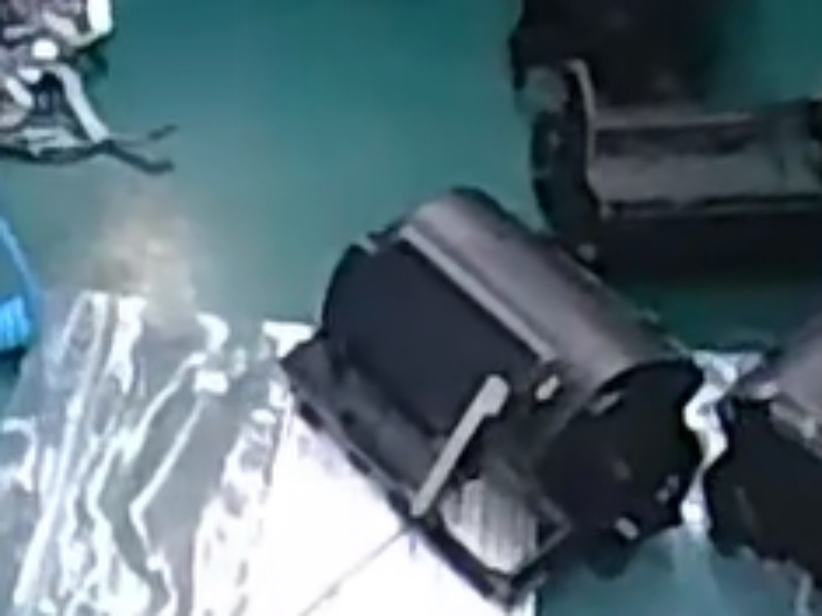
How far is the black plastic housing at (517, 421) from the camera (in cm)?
38.9
